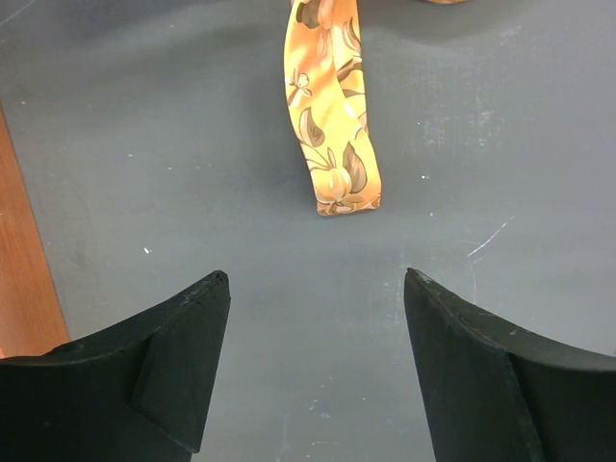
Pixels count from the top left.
Prompt: Is the spot at pixel column 414, row 230 less than 15 cm from the camera?
(A) No
(B) Yes
Response: A

Prompt: In three-dimensional space, how far apart are the spot at pixel column 262, row 392 and the spot at pixel column 414, row 230?
(A) 60.1 cm
(B) 38.5 cm
(C) 24.6 cm
(D) 15.7 cm
Response: D

Prompt: Pick the farther one: the spot at pixel column 65, row 323 or the spot at pixel column 348, row 22.
(A) the spot at pixel column 65, row 323
(B) the spot at pixel column 348, row 22
Response: A

Prompt: What is the depth value of the spot at pixel column 262, row 392?
(A) 8.9 cm
(B) 12.9 cm
(C) 26.7 cm
(D) 18.5 cm
Response: C

Prompt: When you look at this picture and think about how far things are from the camera, which would you say is nearer, the spot at pixel column 98, row 305 or the spot at pixel column 566, row 243?
(A) the spot at pixel column 566, row 243
(B) the spot at pixel column 98, row 305
Response: A

Prompt: Given 10 cm, is the spot at pixel column 385, row 294 nearer the camera than that?
(A) No
(B) Yes
Response: A

Prompt: Tell me how far it is between the spot at pixel column 65, row 323 and the spot at pixel column 566, row 243.
(A) 7.0 cm
(B) 20.3 cm
(C) 11.9 cm
(D) 34.5 cm
Response: D

Prompt: Determine the distance from the spot at pixel column 385, row 294 to the spot at pixel column 348, row 22.
(A) 7.5 cm
(B) 30.5 cm
(C) 15.1 cm
(D) 61.6 cm
Response: C

